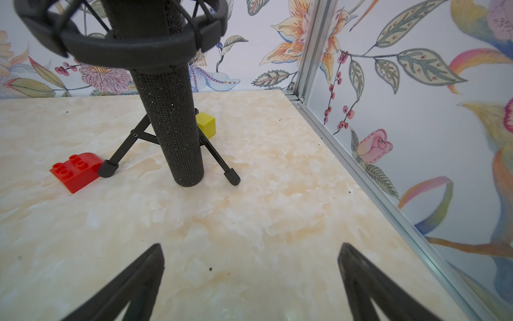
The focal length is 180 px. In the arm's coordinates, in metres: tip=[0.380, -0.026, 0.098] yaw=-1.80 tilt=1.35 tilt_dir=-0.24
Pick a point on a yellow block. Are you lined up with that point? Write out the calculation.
Yellow block: pixel (206, 125)
Spot straight below the gripper: (243, 305)
Error right in the image ≈ -0.070 m
Error up in the image ≈ 0.208 m
Image right, in the arm's axes = (cos(yaw), sin(yaw)) = (cos(-1.80), sin(-1.80)) = (-0.227, -0.974)
Image up, in the arm's axes = (-sin(yaw), cos(yaw)) = (0.974, -0.227)
Move = error right × image right + error up × image up = -0.070 × (-0.227, -0.974) + 0.208 × (0.974, -0.227) = (0.218, 0.021) m
Target = tip + move = (0.380, -0.026) + (0.218, 0.021) = (0.598, -0.005) m
Length of the move = √(0.218² + 0.021²) = 0.219 m
Lined up (within 0.02 m)? 0.219 ≥ 0.02, so no
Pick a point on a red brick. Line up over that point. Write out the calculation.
Red brick: pixel (76, 170)
Spot straight below the gripper: (243, 305)
Error right in the image ≈ -0.203 m
Error up in the image ≈ 0.107 m
Image right, in the arm's axes = (cos(yaw), sin(yaw)) = (cos(-1.80), sin(-1.80)) = (-0.227, -0.974)
Image up, in the arm's axes = (-sin(yaw), cos(yaw)) = (0.974, -0.227)
Move = error right × image right + error up × image up = -0.203 × (-0.227, -0.974) + 0.107 × (0.974, -0.227) = (0.150, 0.173) m
Target = tip + move = (0.380, -0.026) + (0.150, 0.173) = (0.530, 0.147) m
Length of the move = √(0.150² + 0.173²) = 0.229 m
Lined up already (within 0.02 m)? 0.229 ≥ 0.02, so no
